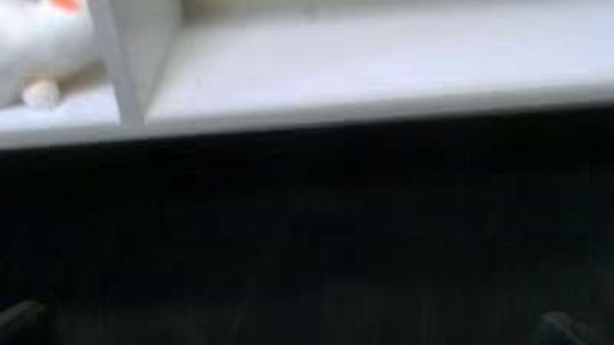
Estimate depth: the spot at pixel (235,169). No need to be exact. around 38cm
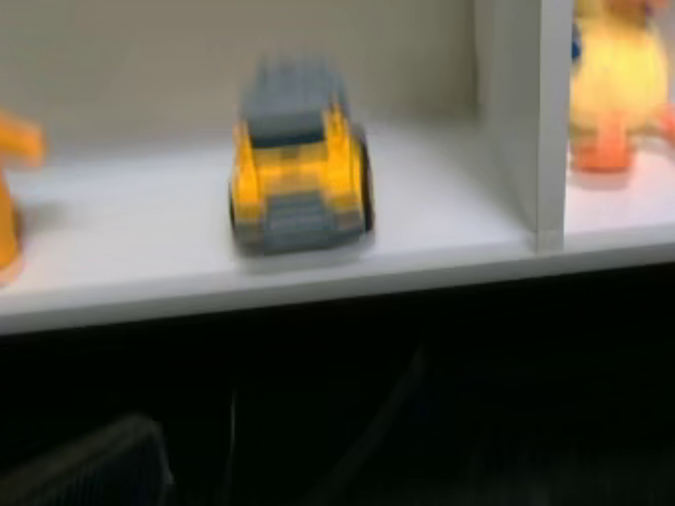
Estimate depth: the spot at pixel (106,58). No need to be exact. around 46cm
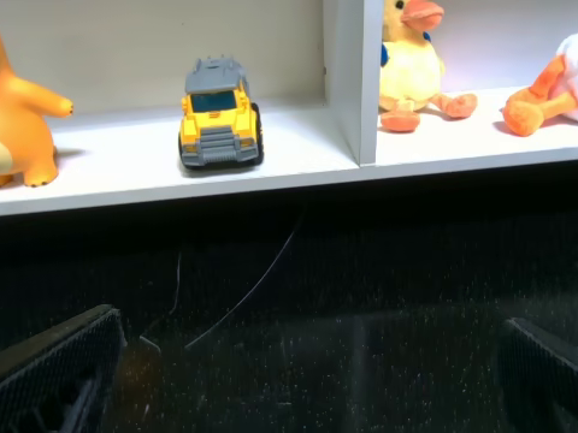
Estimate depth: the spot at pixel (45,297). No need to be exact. around 33cm
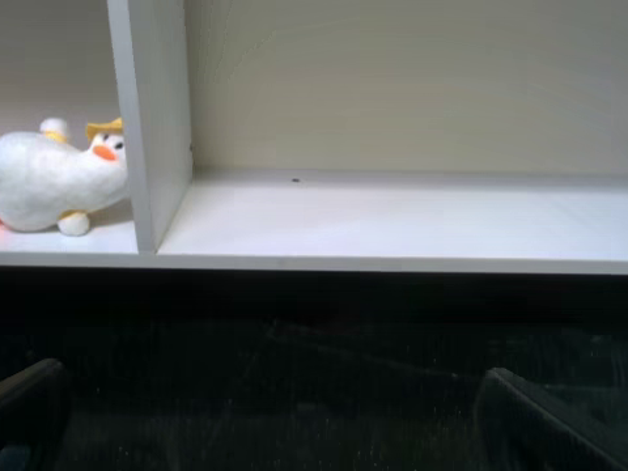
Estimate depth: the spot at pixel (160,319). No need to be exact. around 36cm
